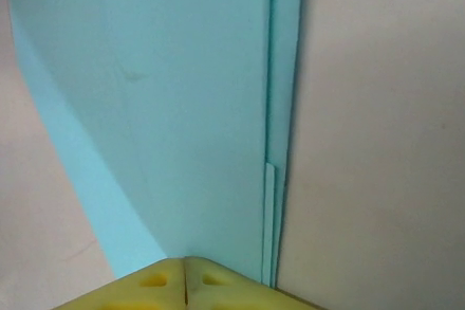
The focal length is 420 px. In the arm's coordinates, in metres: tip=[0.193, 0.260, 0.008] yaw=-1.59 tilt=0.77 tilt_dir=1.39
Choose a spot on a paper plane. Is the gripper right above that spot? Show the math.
Paper plane: at (162, 69)
Going straight down, the gripper lands at: (191, 278)
Gap right in the image ≈ -0.009 m
Gap up in the image ≈ 0.047 m
Image right, in the arm's axes = (cos(yaw), sin(yaw)) = (cos(-1.59), sin(-1.59)) = (-0.019, -1.000)
Image up, in the arm's axes = (-sin(yaw), cos(yaw)) = (1.000, -0.019)
Move = gap right · image right + gap up · image up = -0.009 · (-0.019, -1.000) + 0.047 · (1.000, -0.019) = (0.047, 0.008) m
Goal = tip + move = (0.193, 0.260) + (0.047, 0.008) = (0.240, 0.268) m
Length of the move = √(0.047² + 0.008²) = 0.048 m
Lined up (within 0.02 m)? 0.048 ≥ 0.02, so no
